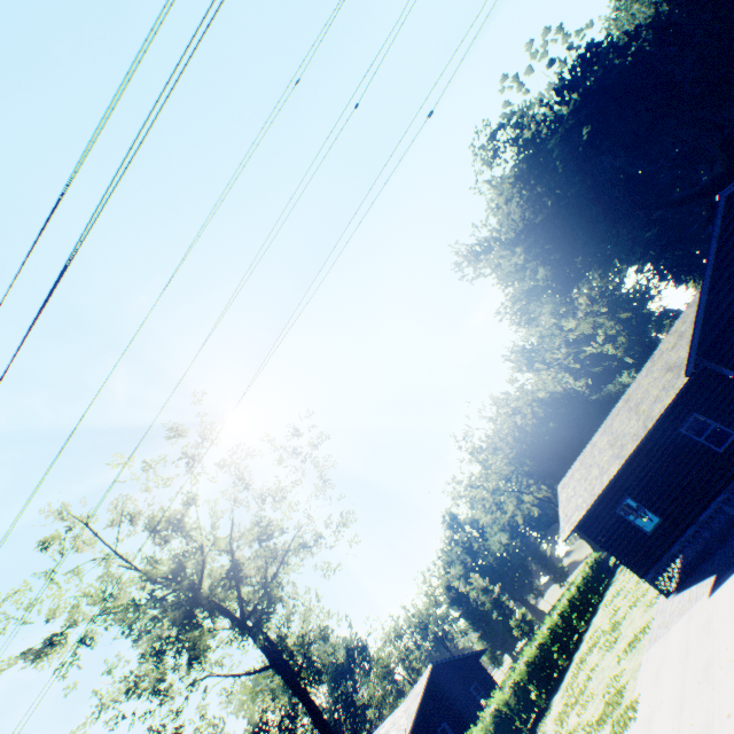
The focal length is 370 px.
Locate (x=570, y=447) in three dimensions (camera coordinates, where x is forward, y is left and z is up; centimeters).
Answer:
(4416, -2449, -973)

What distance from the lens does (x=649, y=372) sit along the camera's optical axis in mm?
20562

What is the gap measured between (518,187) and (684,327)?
2577cm

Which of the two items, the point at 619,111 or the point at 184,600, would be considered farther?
the point at 619,111

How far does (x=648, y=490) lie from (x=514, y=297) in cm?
3084

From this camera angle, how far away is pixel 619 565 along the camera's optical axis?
1548 inches

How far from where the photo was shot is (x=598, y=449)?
2158 centimetres

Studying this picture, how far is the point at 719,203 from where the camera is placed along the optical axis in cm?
1224

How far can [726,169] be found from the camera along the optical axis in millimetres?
34188

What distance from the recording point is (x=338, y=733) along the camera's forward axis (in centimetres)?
7662

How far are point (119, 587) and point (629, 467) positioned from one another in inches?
1012

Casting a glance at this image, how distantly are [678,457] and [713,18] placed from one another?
37.2 meters

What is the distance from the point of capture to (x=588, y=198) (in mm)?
34188

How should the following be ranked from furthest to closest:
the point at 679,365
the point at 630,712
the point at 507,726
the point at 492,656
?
the point at 492,656, the point at 507,726, the point at 679,365, the point at 630,712

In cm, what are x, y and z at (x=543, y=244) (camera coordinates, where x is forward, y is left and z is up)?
(3881, -1862, 1292)

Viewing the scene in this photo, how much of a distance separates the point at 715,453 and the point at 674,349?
18.1ft

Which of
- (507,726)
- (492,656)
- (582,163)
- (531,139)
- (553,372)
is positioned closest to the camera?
(507,726)

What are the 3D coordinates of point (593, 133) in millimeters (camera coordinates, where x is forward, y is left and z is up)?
(31047, -19162, 19744)

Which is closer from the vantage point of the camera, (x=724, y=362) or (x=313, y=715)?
(x=724, y=362)

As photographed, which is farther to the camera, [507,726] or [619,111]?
[619,111]

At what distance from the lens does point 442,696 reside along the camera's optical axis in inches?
1171

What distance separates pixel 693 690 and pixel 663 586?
10.2 metres

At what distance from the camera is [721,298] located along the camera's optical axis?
12.5 metres
